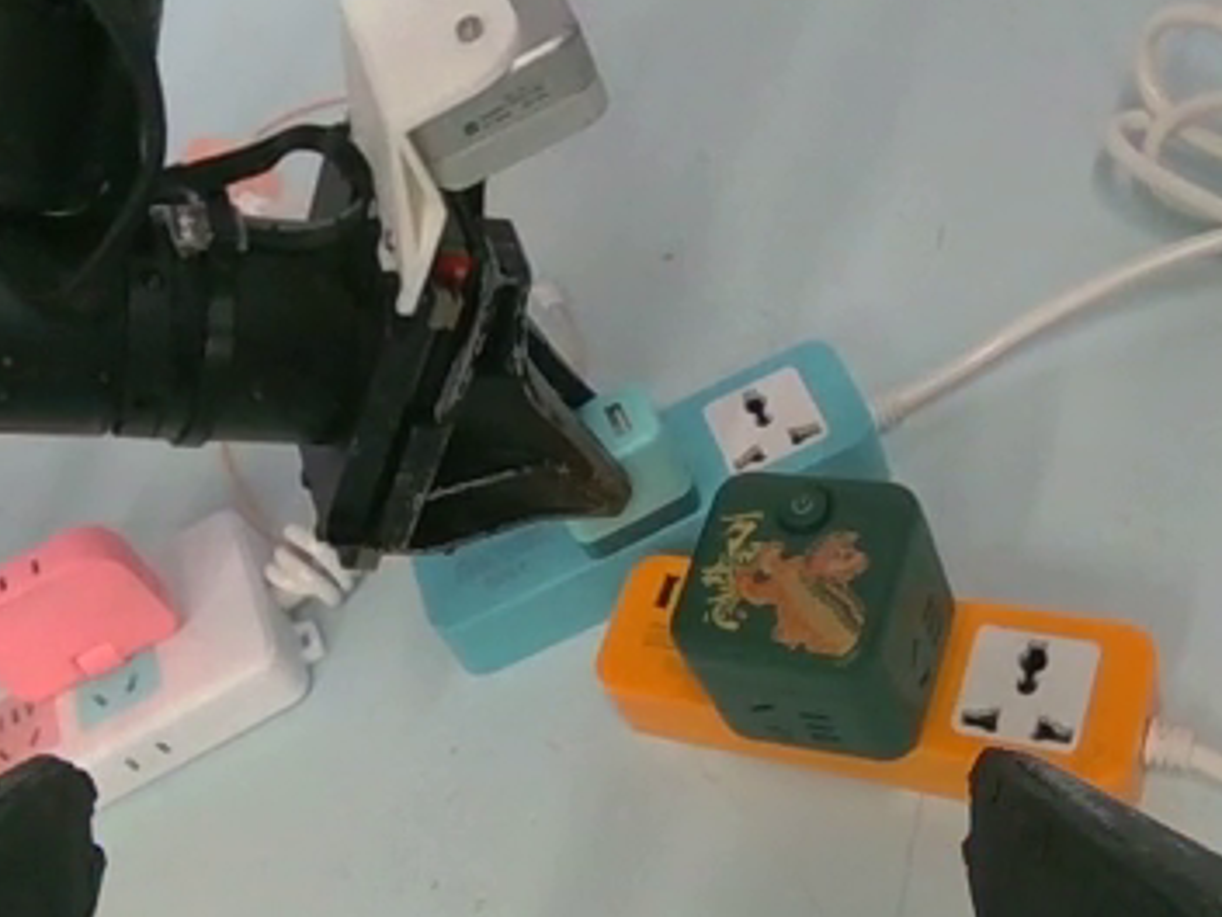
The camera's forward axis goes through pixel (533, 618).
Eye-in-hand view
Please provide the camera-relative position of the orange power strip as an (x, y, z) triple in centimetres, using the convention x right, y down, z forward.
(14.6, 2.7, 40.0)
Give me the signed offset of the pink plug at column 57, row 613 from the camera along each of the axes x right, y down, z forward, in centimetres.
(-16.2, -0.1, 50.7)
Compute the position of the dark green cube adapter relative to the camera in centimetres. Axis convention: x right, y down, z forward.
(6.9, -0.2, 37.4)
